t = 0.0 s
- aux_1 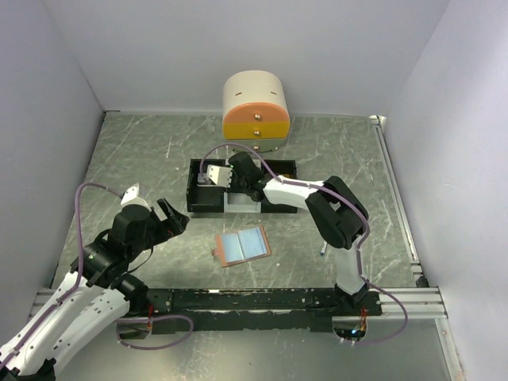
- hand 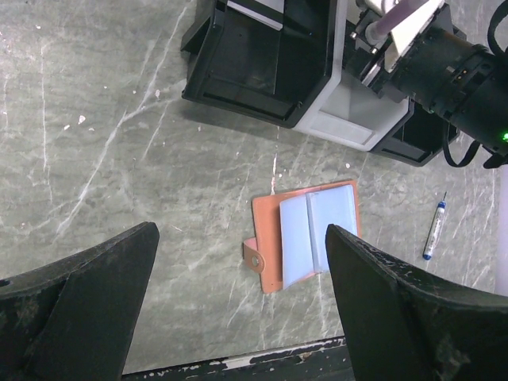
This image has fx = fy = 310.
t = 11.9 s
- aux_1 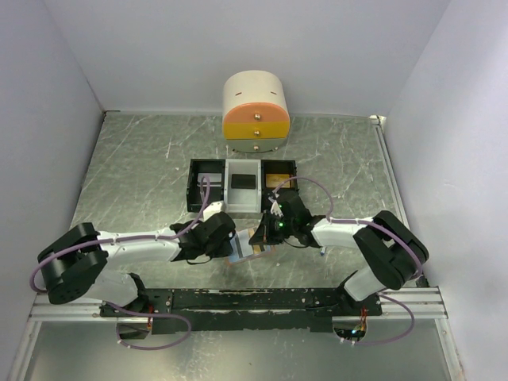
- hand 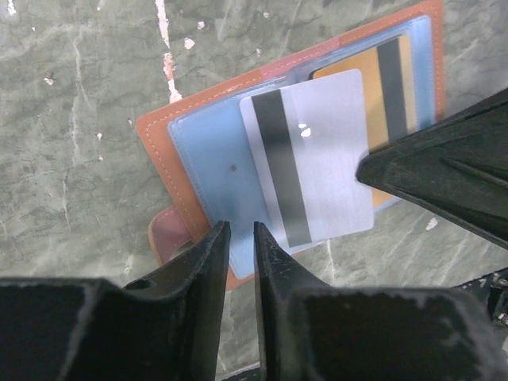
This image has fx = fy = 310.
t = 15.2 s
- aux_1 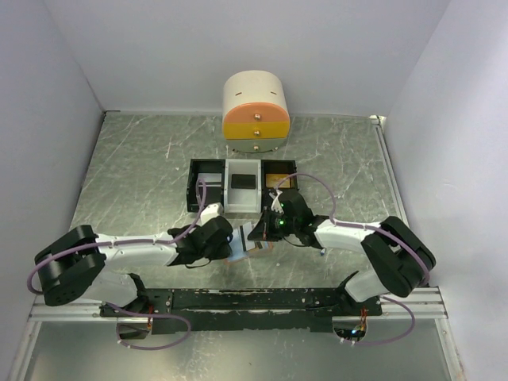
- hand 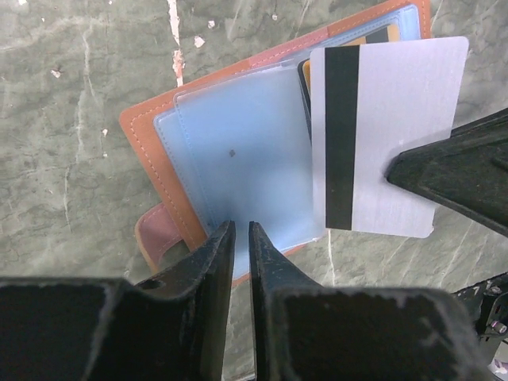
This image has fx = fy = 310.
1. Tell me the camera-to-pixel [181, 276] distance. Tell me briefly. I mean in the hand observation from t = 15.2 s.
It's roughly 0.082 metres from the lens.
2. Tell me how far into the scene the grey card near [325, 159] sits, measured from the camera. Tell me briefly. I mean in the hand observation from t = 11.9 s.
About 0.150 metres from the camera.
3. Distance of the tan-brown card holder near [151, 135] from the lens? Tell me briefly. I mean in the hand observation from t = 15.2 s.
Maybe 0.128 metres.
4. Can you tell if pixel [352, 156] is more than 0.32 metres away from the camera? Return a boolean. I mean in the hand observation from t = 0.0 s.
true
